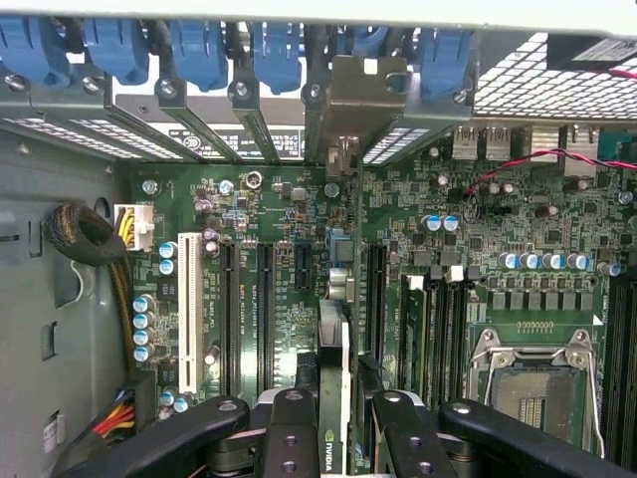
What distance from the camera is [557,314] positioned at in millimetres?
228

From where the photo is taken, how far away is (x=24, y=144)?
14.2 centimetres

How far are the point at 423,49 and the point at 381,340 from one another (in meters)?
0.16

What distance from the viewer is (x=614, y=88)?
0.14 m

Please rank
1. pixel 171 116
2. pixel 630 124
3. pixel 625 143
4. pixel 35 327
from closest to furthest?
pixel 171 116, pixel 35 327, pixel 630 124, pixel 625 143

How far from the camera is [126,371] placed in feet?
0.72

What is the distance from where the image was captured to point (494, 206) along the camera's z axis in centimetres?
22.1

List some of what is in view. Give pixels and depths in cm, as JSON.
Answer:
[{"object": "motherboard", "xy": [289, 214], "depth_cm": 21.9}]

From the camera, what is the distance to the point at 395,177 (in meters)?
0.22

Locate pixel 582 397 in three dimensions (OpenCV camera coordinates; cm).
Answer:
(15.8, 9.2, 23.1)

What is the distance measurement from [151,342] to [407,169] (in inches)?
6.78

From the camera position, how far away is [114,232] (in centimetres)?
18.4

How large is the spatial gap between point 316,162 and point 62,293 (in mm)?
136

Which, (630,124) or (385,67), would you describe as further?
(630,124)

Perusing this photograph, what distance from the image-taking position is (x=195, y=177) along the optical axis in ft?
0.71

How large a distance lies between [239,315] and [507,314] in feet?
0.51

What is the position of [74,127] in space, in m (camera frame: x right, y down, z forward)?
(-0.082, -0.039, 0.131)

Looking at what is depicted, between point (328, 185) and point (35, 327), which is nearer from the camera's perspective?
point (35, 327)
